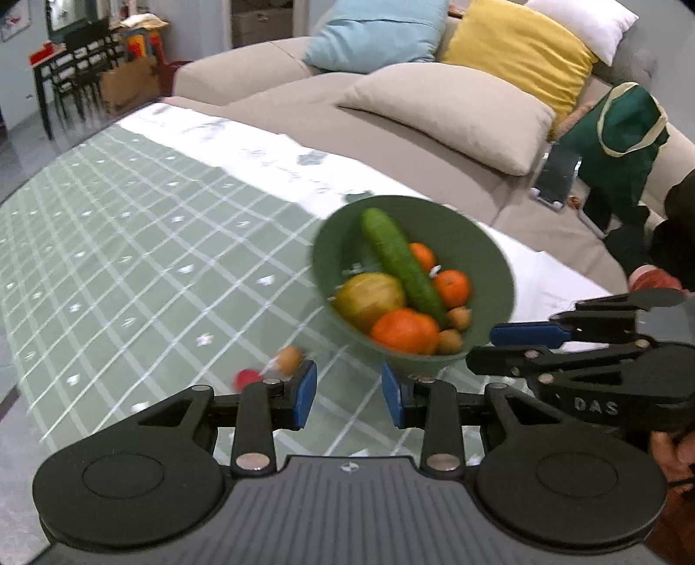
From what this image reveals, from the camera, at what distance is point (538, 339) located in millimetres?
186

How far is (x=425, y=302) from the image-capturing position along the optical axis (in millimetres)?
308

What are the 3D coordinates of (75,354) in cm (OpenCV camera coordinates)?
(-31.8, 7.6, 27.1)

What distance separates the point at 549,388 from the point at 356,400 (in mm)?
190

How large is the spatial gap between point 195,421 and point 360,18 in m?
1.20

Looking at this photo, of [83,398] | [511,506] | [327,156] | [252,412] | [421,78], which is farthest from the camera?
[421,78]

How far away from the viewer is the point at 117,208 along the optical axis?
423 millimetres

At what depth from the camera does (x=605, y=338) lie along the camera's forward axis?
6.36 inches

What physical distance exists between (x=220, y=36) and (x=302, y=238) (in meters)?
2.41

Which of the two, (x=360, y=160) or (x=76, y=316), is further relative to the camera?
(x=360, y=160)

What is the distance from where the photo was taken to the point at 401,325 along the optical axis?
0.25 metres

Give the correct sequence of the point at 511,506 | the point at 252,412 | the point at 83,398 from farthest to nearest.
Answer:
the point at 83,398 > the point at 252,412 > the point at 511,506

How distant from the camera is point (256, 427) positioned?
2.98 inches

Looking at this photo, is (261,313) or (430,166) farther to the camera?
(430,166)

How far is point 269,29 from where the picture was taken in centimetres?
249.6

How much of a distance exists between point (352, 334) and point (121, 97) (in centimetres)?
256.1

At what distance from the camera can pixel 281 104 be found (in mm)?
680

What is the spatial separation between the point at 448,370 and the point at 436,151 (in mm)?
442

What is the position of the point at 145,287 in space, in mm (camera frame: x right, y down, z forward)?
(-245, -3, 337)

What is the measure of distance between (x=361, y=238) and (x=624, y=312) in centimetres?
27.2

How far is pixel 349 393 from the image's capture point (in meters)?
0.28

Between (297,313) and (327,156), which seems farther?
(327,156)

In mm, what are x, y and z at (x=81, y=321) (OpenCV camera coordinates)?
(-330, 39, 298)
